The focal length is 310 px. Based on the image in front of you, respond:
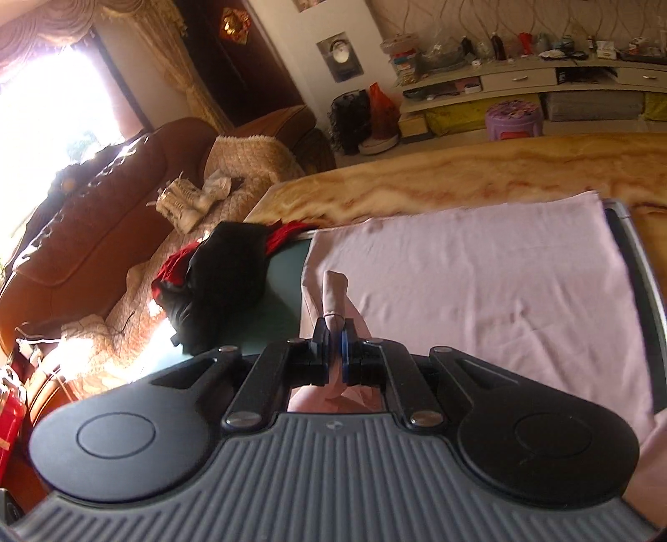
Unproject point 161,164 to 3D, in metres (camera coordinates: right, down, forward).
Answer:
(-1.001, -0.543, 1.530)

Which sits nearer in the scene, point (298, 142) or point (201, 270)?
point (201, 270)

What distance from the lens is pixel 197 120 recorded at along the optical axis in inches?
67.74

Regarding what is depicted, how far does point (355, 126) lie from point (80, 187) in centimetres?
178.5

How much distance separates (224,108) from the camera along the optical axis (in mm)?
2523

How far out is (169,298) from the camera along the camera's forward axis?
0.57m

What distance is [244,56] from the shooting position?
2.31m

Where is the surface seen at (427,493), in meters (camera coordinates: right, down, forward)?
(0.015, 0.038, 0.038)

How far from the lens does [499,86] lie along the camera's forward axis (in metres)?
1.41

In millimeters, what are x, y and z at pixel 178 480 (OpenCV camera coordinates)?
(-26, 37, 37)

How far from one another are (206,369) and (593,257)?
17.50 inches

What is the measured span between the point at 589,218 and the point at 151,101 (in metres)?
2.83

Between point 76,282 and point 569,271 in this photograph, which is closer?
point 569,271

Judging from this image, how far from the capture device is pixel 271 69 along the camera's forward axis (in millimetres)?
2288

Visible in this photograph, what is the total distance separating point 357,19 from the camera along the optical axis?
161.3 centimetres

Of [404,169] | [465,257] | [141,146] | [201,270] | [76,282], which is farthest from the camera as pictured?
[141,146]

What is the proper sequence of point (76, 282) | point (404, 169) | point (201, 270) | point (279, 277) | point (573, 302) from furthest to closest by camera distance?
point (76, 282) → point (404, 169) → point (279, 277) → point (201, 270) → point (573, 302)

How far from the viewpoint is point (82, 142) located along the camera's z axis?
5.004ft

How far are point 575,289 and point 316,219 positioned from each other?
1.781ft

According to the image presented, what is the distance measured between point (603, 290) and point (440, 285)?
224 mm

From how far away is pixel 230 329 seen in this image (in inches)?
21.03

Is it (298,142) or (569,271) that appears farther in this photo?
(298,142)

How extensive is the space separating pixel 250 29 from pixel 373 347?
2891mm
